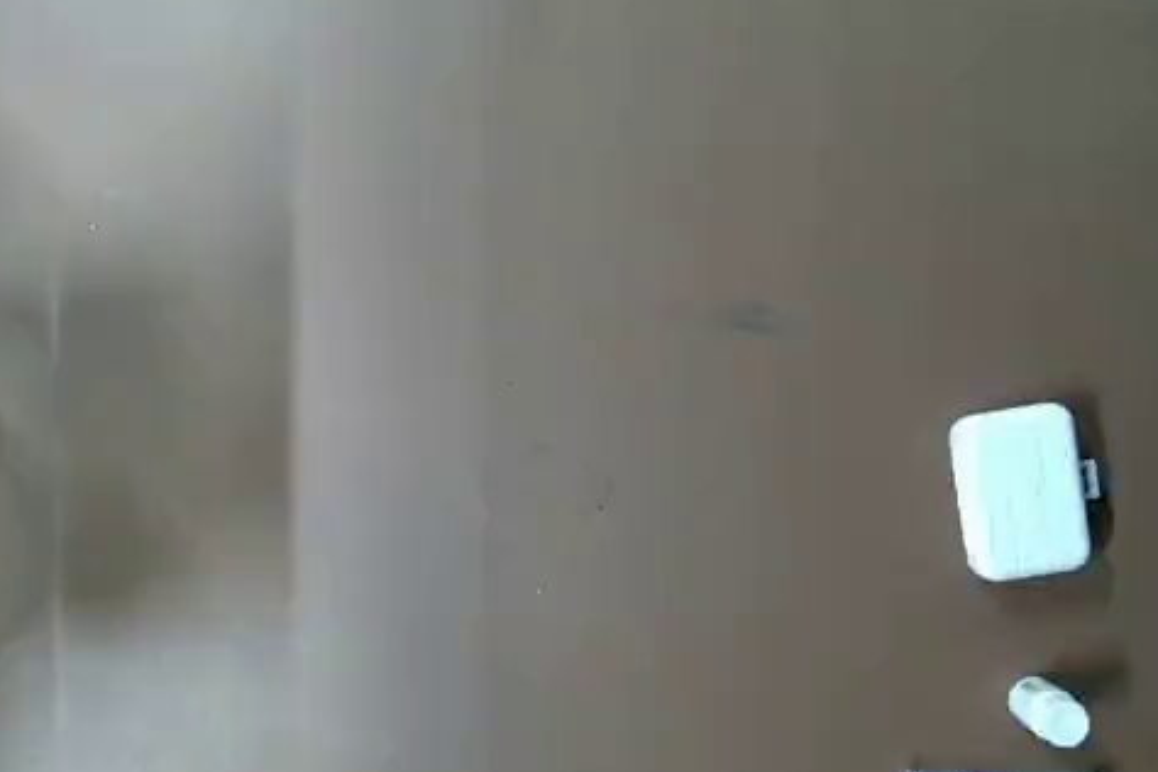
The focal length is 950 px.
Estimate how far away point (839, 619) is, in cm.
63.9
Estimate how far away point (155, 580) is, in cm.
64.2
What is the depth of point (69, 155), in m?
0.628
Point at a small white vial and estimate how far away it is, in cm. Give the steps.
Position in the image: (1041, 704)
Edges: (1018, 681), (1080, 743)
Size in the image = sqrt((1080 - 1018)^2 + (743 - 681)^2) = 88 px
Physical size: about 5.5 cm
Distance from the camera = focal length * physical size / size in the image = 950 * 5.5 / 88 = 59.4 cm
